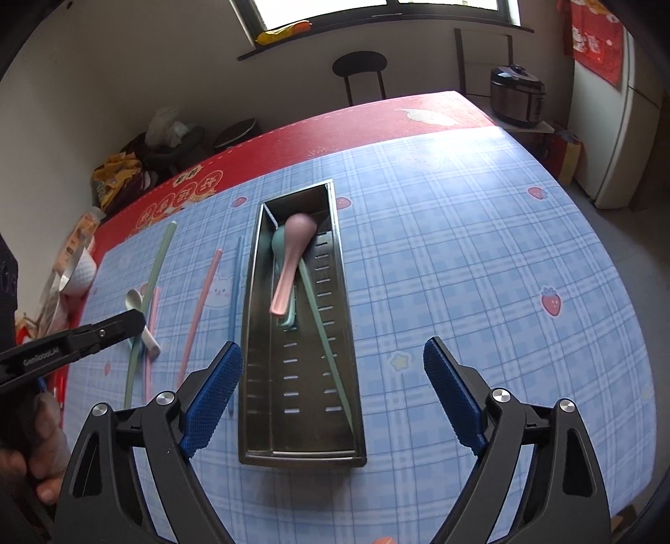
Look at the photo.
The cooker at [517, 96] is how far from the surface at [184, 317] in meters? No need to be exact. -> 1.31
The teal spoon at [278, 247] is how far from the blue checked cloth at [460, 272] in meters? No need to be exact. -> 0.19
The black stool at [359, 67] is how far from the surface at [164, 377] in meters? No need to be exact. -> 1.24
The surface at [280, 313] is how far from the surface at [204, 271] in meters? No need to be exact. -> 0.17
The surface at [181, 260] is how far from the surface at [282, 74] in meters? No need to be exact. -> 1.07
Please report the distance between the lens and the surface at [280, 313]. Answer in meters. No need to be exact. -> 0.23
Looking at this photo, would you say the teal spoon at [278, 247] is nearer to the camera than the cooker at [517, 96]? Return a boolean. -> true
How far is the black stool at [359, 67] from me, looking through this camera in meters? No need to be exact. -> 0.85
